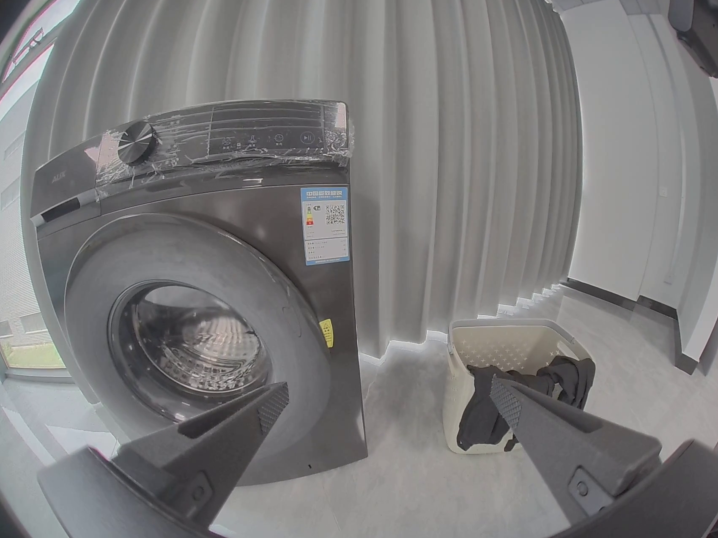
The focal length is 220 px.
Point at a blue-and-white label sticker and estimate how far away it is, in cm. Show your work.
Location: (327, 224)
Edge pixels: (324, 187), (326, 263)
Span in pixels = sqrt((326 - 324)^2 + (263 - 187)^2) = 76 px
Real span ≈ 11.0 cm
Depth = focal length * real span / span in pixels = 220 * 11.0 / 76 = 31.8 cm
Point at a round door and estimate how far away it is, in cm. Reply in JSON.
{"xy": [190, 347], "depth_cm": 34.6}
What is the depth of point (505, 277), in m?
1.339
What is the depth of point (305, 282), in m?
0.314
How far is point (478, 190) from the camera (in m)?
0.995
